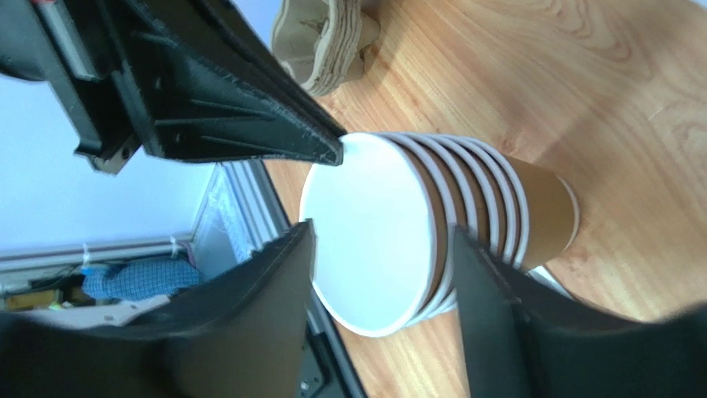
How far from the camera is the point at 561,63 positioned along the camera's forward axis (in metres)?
0.282

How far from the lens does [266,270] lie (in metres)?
0.101

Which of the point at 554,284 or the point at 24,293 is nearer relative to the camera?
the point at 554,284

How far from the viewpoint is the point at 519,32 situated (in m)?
0.306

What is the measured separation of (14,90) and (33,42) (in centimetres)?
49.7

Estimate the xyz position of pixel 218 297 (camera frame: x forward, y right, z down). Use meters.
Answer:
(0.087, -0.025, 0.019)

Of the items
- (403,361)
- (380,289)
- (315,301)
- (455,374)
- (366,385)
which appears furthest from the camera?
(315,301)

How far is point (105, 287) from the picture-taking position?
786mm

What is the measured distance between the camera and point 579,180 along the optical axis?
0.908 ft

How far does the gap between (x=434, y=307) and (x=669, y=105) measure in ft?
0.582

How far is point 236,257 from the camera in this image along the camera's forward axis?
71.9 cm

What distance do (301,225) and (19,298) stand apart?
84.1 centimetres

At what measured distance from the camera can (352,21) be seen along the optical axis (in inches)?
15.00

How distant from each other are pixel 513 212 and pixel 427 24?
0.232 metres

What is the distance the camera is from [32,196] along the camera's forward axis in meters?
0.672

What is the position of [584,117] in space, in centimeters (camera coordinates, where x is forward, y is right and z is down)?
(27.2, 14.6, -5.1)

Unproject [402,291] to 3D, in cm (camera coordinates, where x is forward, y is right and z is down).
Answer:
(19.6, 2.2, 4.0)

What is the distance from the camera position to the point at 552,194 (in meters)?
0.248

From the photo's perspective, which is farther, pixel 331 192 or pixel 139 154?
pixel 139 154

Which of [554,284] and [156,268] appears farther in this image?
[156,268]

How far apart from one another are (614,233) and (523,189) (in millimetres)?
91

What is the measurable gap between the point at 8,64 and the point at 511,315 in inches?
8.22

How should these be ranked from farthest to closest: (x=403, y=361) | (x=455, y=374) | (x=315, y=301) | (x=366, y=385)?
(x=315, y=301)
(x=366, y=385)
(x=403, y=361)
(x=455, y=374)
